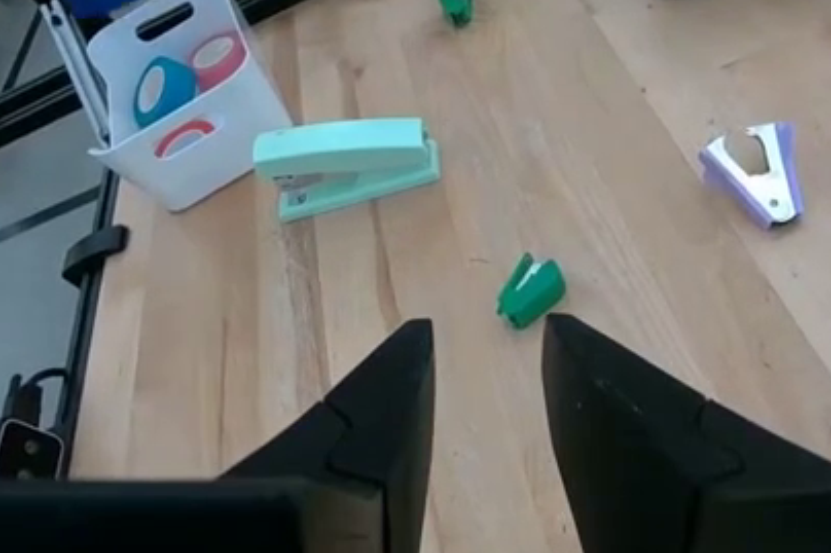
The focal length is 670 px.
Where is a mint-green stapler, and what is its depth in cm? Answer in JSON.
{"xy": [338, 163], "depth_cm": 43.0}
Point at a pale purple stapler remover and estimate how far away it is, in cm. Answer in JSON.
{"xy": [768, 192], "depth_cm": 33.3}
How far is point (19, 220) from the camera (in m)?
2.315
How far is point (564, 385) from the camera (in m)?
0.092
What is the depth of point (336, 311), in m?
0.411
